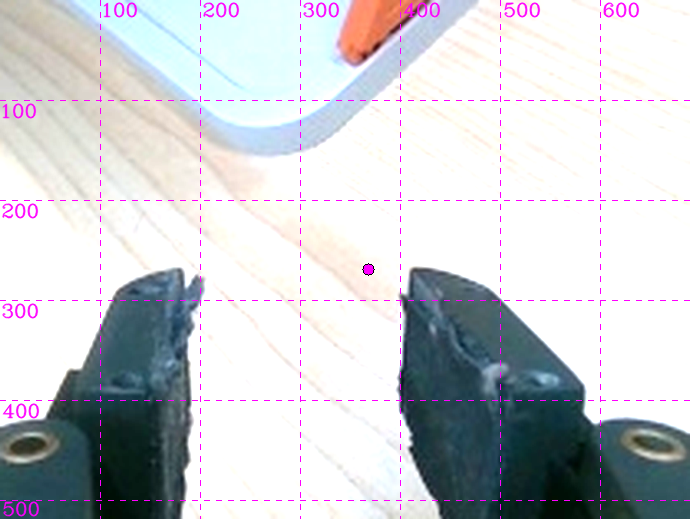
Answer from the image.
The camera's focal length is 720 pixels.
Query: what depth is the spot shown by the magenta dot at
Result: By my estimate, the spot shown by the magenta dot is 6.4 inches from the camera.
